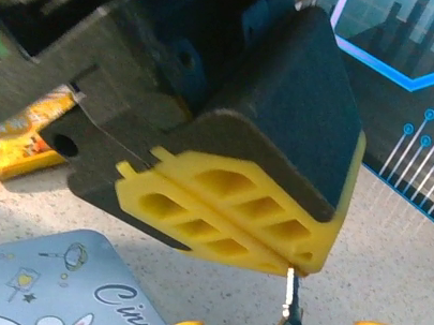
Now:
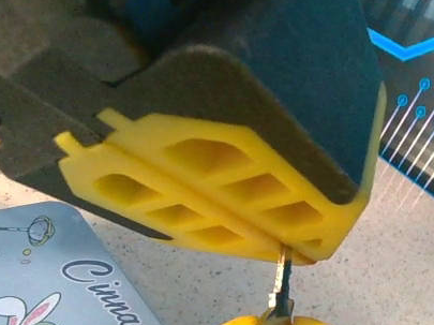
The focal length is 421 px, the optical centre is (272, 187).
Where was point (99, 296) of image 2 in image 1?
[125, 318]
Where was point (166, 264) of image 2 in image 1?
[181, 285]
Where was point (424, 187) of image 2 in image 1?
[428, 213]
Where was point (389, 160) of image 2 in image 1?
[394, 186]
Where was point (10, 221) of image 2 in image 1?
[49, 247]
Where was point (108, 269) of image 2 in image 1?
[133, 293]
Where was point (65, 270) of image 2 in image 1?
[97, 293]
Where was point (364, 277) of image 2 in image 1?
[365, 302]
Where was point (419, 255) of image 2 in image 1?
[419, 282]
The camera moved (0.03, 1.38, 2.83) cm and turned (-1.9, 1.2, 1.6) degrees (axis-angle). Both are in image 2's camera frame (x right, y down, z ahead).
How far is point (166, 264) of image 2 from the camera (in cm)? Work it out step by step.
Same point in image 1: (181, 285)
Lens distortion: small
Without the rotation = (181, 285) rotated by (1.9, -1.2, -1.6) degrees = (175, 273)
Shift in x = 175 - 166 = 9 px, too small to triangulate
Estimated depth ≈ 33.2 cm
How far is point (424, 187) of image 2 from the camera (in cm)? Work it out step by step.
Same point in image 1: (428, 213)
Lens distortion: small
Without the rotation = (428, 213) rotated by (1.9, -1.2, -1.6) degrees = (418, 195)
Shift in y = 195 - 187 = 8 px, too small to triangulate
Estimated depth ≈ 68.0 cm
